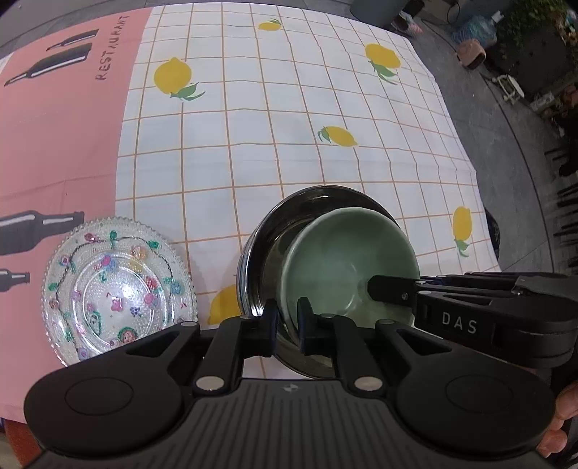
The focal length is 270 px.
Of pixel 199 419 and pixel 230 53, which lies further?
pixel 230 53

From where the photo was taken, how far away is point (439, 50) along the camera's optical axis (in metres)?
1.305

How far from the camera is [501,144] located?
4.145ft

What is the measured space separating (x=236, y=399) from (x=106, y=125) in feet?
1.002

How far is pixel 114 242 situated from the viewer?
0.196m

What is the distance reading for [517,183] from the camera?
122.7 cm

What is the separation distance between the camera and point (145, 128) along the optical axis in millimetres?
241

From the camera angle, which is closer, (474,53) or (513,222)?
(513,222)

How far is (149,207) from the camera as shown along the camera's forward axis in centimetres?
22.9

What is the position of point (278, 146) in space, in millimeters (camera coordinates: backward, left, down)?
(-282, 12, -102)

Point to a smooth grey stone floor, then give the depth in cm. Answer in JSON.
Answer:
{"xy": [480, 119], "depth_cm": 122.6}

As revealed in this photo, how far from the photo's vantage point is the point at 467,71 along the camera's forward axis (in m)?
1.380

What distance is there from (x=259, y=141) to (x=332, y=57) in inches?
8.44

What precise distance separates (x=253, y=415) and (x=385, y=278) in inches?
5.49

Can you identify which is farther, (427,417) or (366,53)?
(366,53)

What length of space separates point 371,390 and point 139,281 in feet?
0.671

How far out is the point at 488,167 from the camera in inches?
43.93

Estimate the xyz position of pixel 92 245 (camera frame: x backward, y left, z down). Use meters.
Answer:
(-0.188, 0.170, 0.004)
